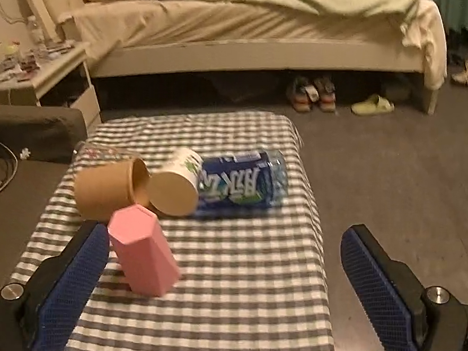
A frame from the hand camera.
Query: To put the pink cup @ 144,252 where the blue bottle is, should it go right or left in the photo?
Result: right
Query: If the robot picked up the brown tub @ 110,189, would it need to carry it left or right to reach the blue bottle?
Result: right
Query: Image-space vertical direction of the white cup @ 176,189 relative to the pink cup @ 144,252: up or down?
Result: up
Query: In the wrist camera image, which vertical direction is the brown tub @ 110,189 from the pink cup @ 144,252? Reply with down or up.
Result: up
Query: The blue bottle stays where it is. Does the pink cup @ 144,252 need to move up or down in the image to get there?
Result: up
